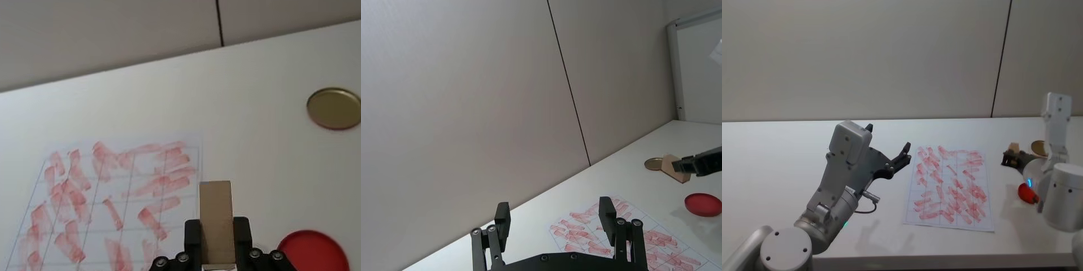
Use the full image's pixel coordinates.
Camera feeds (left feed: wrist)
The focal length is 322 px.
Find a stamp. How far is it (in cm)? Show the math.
Position in the image: (216, 214)
Endpoints: (215, 181), (218, 268)
Apparent size = sqrt((218 - 215)**2 + (268 - 181)**2) = 87 px
True size ~ 4.2 cm
Distance = focal length * true size / apparent size = 322 * 4.2 / 87 = 15.5 cm
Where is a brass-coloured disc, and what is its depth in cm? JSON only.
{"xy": [335, 107], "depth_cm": 38.7}
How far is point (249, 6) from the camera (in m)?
0.449
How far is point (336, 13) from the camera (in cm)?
47.6
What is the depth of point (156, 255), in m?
0.311
